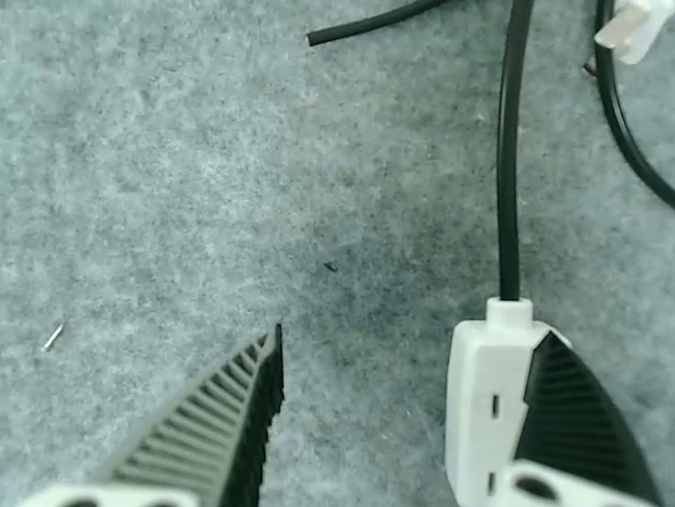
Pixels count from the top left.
Q: What distance separates the spot at 319,122 from the camera (cm)? Just the number.
A: 15.2
Q: dist the spot at 252,226 to the spot at 148,312 (cm)? Just the number.
A: 4.1
Q: Find the depth of the spot at 148,312. [cm] Just the number.
A: 15.1
Q: From where this photo was taken, how far away is the spot at 323,450 (cm)? Just the number.
A: 15.0
Q: How far is the spot at 483,238 from me, looking through this camera (cm)? Just the number.
A: 15.2
Q: Depth estimate for the spot at 446,102, please. [cm] Just the number.
A: 15.2
Q: Guess how far the spot at 507,282 is from the lens. [cm] Just the number.
A: 13.3
Q: how far away is the spot at 252,226 from the camera in this shot
[cm] Just the number.
A: 15.1
